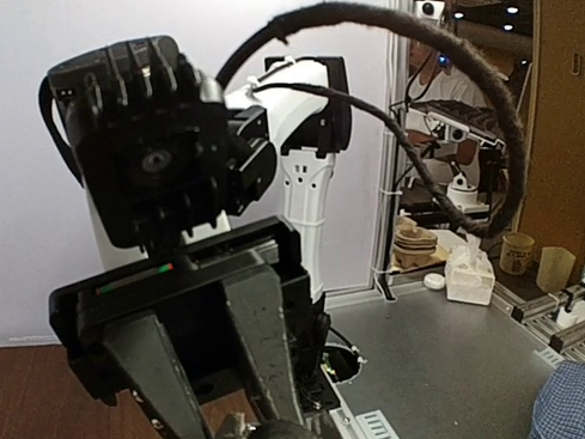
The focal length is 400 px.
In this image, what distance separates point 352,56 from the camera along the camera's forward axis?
68.1cm

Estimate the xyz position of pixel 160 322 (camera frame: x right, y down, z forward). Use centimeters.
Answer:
(-4.4, 3.4, 12.7)

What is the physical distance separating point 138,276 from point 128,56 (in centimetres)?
8.1

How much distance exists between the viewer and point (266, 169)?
0.259m

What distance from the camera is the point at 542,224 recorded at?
2.439 m

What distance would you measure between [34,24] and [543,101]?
9.423ft

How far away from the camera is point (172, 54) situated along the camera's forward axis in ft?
0.256

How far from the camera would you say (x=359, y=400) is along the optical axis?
536 mm

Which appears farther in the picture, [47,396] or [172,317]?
[47,396]

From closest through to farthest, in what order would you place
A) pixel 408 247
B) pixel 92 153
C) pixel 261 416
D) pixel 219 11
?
pixel 92 153
pixel 261 416
pixel 219 11
pixel 408 247

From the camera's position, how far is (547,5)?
2.116 m

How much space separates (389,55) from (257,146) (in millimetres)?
547

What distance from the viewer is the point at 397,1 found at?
652 millimetres

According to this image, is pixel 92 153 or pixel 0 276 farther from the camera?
pixel 0 276

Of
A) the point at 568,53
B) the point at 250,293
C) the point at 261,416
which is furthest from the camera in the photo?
the point at 568,53

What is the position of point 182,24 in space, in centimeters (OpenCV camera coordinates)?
(-17.2, -31.2, 57.5)

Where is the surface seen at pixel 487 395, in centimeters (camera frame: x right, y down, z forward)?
(29.9, 26.4, 52.5)

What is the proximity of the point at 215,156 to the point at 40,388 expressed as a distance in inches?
24.65

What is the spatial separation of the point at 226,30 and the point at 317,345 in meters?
0.502

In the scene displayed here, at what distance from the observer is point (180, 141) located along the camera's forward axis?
8.5 centimetres

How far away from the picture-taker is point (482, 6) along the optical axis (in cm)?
337.7

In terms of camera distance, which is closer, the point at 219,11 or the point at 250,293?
the point at 250,293

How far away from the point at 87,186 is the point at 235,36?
60.1 centimetres
